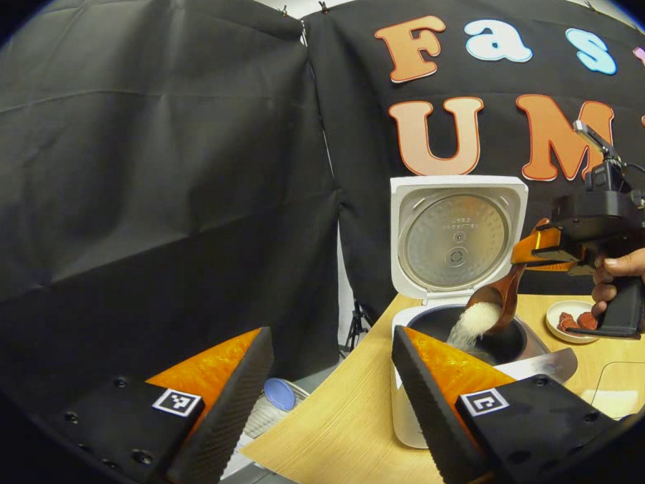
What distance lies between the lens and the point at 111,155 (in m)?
0.391

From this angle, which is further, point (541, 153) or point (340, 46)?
point (340, 46)

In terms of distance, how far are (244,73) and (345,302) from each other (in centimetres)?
118.5

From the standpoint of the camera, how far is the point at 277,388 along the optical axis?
940 mm

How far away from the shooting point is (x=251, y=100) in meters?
0.692

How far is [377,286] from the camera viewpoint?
3.716ft

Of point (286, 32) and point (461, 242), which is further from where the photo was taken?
point (286, 32)

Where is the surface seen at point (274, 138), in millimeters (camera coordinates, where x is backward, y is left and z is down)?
(-782, 157, -375)

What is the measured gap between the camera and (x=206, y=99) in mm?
560

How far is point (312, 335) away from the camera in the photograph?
1.071 metres

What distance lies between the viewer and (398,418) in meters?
0.279

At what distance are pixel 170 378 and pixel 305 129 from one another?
3.257ft

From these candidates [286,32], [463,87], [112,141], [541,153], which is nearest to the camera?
[112,141]

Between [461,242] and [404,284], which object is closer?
[461,242]

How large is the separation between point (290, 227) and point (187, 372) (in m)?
0.804

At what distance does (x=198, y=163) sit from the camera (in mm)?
572

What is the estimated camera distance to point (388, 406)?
0.363m

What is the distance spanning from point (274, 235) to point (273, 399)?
0.800 metres

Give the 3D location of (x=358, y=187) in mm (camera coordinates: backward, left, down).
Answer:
(-1030, -142, -247)

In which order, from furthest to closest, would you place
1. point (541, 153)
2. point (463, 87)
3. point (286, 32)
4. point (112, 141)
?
1. point (286, 32)
2. point (463, 87)
3. point (541, 153)
4. point (112, 141)

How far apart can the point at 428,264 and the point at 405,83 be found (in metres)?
0.764

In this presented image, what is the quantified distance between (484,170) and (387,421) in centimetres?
79.9

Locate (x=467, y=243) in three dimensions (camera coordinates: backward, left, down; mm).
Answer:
(-412, -251, 7)
